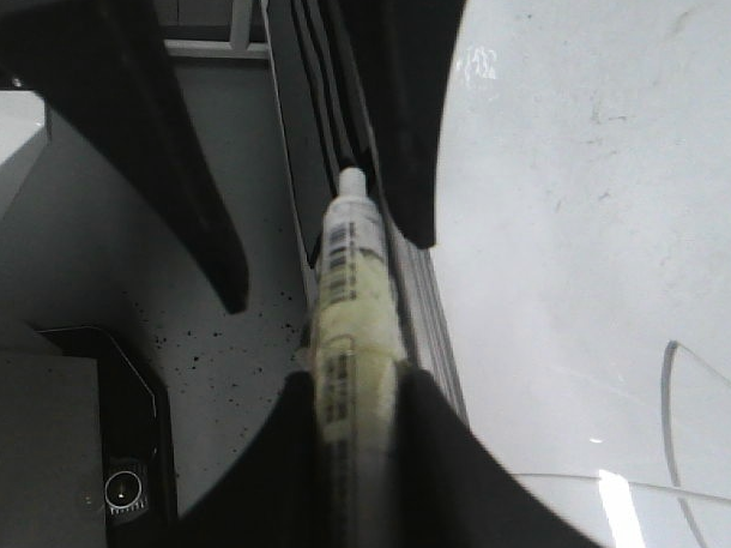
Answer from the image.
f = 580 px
Query: Which one is closer up, the point at 427,516 or the point at 393,265?
Result: the point at 427,516
Query: Which one is closer up, the point at 545,106 or the point at 707,325?
Result: the point at 707,325
Query: Which one is closer up, the point at 483,289 or the point at 646,398?
Result: the point at 646,398
Query: Give me the depth of the point at 461,52. Round it.
Result: 13 inches
Query: What is the Euclidean distance between the point at 393,265 and the point at 461,52? Round it.
Result: 5 inches
Query: I want to know how far the point at 483,289 is from the point at 545,106. Round it.
Result: 4 inches
